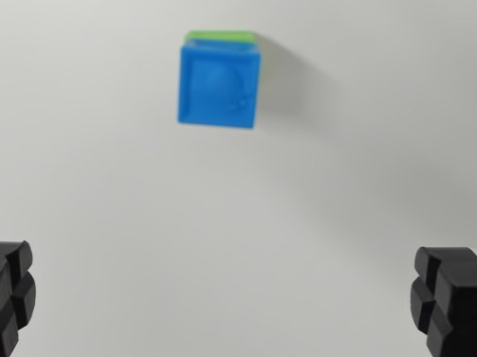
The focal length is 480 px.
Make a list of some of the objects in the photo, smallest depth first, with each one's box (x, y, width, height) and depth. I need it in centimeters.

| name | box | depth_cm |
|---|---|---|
| blue cube | [178, 39, 83, 89] | 32.5 |
| green cube | [186, 30, 70, 14] | 38.5 |

